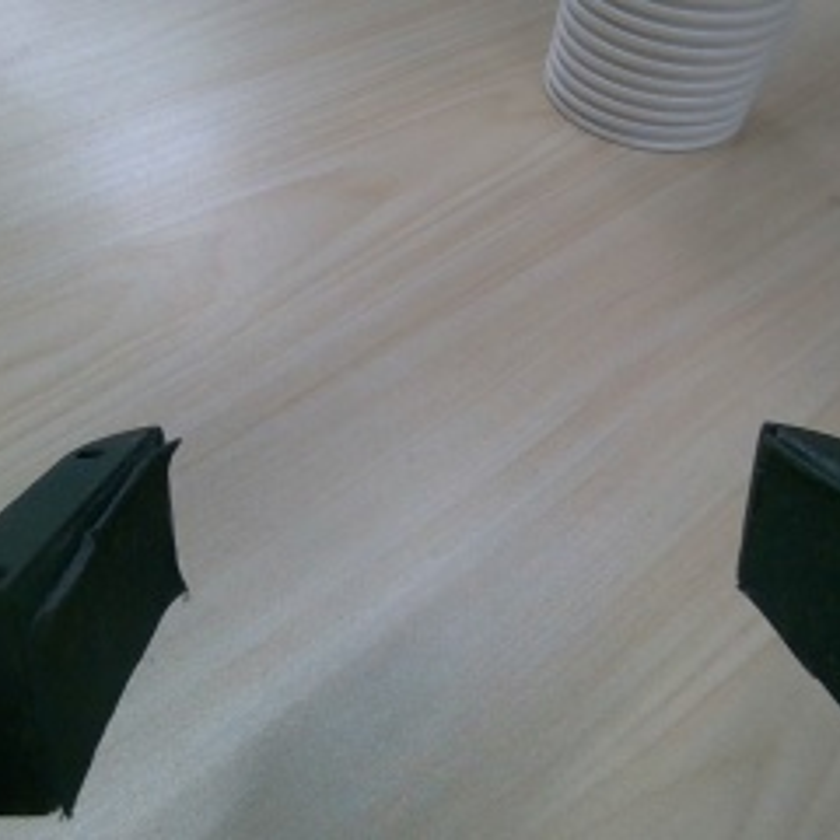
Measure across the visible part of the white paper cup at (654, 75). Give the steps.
Real span ≈ 6.8 cm
Edges: (547, 75), (761, 75)
Apparent span = 761 − 547 = 214 px
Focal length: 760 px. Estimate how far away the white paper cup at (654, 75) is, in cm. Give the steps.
Depth = focal length × real span / apparent span = 760 × 6.8 / 214 = 24.1 cm
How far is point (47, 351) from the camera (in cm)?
19.4
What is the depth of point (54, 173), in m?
0.236
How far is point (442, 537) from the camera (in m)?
0.169
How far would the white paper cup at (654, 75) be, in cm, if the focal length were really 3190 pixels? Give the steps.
Depth = focal length × real span / apparent span = 3190 × 6.8 / 214 = 101.4 cm
